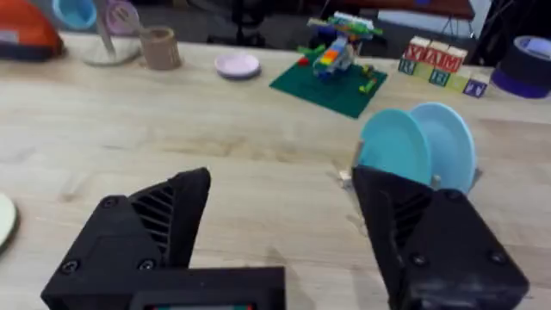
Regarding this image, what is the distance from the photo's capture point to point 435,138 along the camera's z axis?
0.325 metres

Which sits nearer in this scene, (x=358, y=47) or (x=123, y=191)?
(x=123, y=191)

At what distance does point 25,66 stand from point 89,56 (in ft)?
0.341

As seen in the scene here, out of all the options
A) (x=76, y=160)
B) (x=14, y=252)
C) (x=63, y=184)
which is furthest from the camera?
(x=76, y=160)

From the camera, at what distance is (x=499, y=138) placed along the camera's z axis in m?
0.467

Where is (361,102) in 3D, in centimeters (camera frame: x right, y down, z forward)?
(13.3, -7.9, 51.2)

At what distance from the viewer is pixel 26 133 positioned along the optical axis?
421 millimetres

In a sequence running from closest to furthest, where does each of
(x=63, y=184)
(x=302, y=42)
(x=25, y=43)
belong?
(x=63, y=184), (x=25, y=43), (x=302, y=42)

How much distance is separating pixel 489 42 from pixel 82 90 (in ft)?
8.198

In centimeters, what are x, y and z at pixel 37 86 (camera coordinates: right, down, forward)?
(-38.6, -10.2, 50.2)

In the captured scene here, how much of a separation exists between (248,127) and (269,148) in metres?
0.053

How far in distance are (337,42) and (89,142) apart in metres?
0.390

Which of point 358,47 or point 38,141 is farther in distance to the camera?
point 358,47

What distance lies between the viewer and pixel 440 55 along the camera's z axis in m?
0.543

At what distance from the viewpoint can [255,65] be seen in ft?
1.821

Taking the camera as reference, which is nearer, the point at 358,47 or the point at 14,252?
the point at 14,252

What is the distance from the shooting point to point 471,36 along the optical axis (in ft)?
8.936

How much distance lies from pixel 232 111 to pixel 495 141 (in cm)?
39.1

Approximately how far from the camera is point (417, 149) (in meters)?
0.285

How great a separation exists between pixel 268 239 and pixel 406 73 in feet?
1.438

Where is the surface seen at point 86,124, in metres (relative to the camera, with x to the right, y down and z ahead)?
(-0.270, -0.037, 0.441)

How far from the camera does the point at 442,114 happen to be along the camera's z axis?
313 millimetres

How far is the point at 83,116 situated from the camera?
1.489 ft
